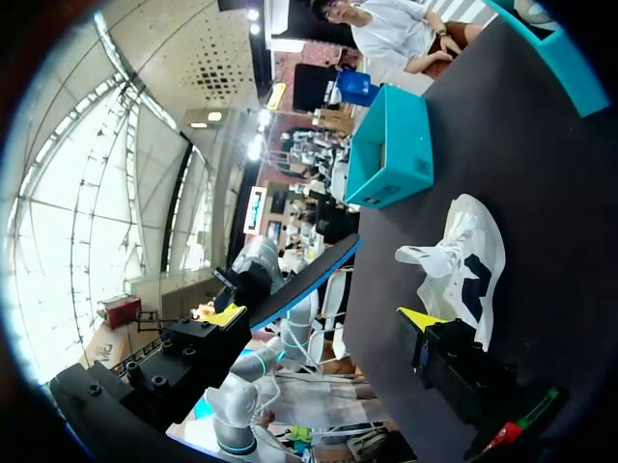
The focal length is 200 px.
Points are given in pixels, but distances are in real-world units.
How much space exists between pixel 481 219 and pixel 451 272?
103mm

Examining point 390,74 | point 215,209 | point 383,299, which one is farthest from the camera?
point 215,209

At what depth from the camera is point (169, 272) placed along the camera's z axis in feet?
16.927

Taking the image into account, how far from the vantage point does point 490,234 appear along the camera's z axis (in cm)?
23.2

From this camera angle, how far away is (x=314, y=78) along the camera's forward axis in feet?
15.392

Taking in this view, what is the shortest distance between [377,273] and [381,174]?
15.43 inches

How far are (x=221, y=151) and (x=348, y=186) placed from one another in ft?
23.413

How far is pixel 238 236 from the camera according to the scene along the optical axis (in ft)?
23.238

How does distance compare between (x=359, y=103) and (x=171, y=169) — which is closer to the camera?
(x=359, y=103)

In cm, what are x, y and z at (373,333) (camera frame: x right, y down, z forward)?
(17.8, 33.8, 64.4)

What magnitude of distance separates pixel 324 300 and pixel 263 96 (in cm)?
666.4

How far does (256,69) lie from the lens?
4.436 metres

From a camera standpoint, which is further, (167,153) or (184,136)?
(184,136)

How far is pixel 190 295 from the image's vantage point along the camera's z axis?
586.9cm

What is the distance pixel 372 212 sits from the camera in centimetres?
86.1

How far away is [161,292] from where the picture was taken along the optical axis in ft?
15.291

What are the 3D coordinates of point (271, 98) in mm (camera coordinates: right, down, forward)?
(-1599, -4370, 5201)

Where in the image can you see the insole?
[309, 275]
